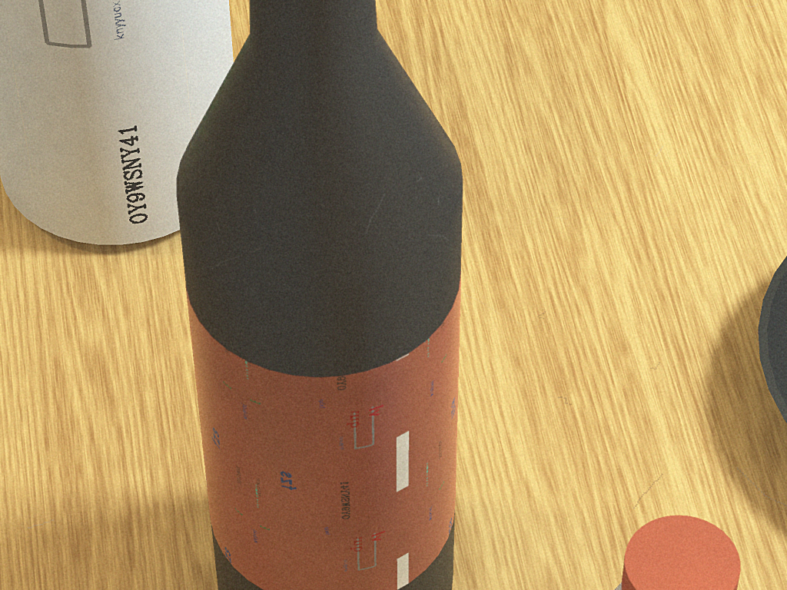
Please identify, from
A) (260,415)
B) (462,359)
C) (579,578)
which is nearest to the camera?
(260,415)

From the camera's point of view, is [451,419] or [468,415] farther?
[468,415]

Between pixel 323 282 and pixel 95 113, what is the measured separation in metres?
0.225

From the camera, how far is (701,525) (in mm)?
639

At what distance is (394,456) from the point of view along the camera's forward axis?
0.685m

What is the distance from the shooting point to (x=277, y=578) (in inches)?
28.63

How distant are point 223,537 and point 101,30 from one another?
0.175 m

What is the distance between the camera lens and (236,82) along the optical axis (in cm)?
61.2

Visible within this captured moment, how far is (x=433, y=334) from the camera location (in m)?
0.659

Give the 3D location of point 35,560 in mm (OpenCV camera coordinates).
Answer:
(-116, 86, 792)

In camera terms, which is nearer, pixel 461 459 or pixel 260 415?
pixel 260 415

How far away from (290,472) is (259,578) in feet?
0.205

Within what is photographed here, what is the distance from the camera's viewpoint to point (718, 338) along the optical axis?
0.851 metres

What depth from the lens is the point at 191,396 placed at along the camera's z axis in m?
0.835

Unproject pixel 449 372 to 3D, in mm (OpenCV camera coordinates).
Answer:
(16, 22, 685)

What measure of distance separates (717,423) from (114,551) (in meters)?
0.207

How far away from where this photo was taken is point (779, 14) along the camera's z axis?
95.8 centimetres

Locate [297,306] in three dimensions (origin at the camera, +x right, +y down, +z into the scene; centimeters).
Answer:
(-2.5, 0.3, 62.7)

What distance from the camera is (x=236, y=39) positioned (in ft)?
3.117

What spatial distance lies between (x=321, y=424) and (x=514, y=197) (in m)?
0.250

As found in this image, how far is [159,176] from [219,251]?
230 mm

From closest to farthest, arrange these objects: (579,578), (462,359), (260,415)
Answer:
(260,415) < (579,578) < (462,359)
